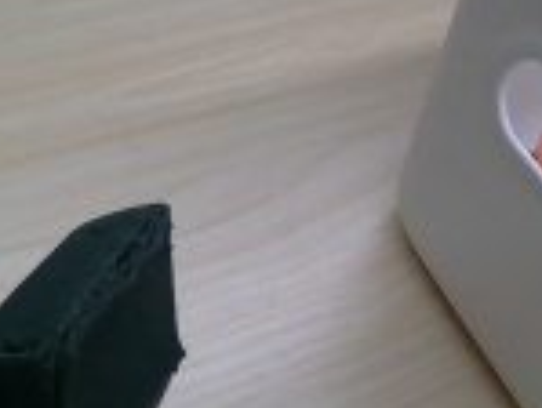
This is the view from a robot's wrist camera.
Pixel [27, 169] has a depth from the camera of 28.6 centimetres.
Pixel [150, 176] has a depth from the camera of 29.1 centimetres.
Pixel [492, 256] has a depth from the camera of 22.4 centimetres.
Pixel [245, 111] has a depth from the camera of 31.7 centimetres.
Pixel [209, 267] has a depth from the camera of 26.9 centimetres.
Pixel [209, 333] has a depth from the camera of 25.4 centimetres.
